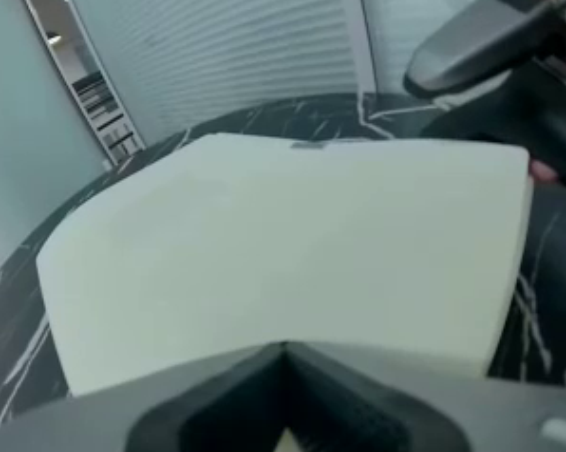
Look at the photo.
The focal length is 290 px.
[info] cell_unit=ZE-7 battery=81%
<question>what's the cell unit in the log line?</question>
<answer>ZE-7</answer>
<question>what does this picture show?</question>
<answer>a big flat cream folder-like object on a black marbled table, with blinds behind it and dark gripper parts at the edges.</answer>
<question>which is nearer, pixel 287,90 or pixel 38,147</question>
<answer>pixel 287,90</answer>
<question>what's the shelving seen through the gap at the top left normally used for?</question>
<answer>storing things</answer>
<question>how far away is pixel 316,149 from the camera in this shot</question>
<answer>about 19.1 cm</answer>
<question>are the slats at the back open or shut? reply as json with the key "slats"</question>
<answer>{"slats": "shut"}</answer>
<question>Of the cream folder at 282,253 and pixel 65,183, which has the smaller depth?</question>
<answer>the cream folder at 282,253</answer>
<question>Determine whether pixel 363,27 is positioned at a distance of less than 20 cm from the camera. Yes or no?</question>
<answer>no</answer>
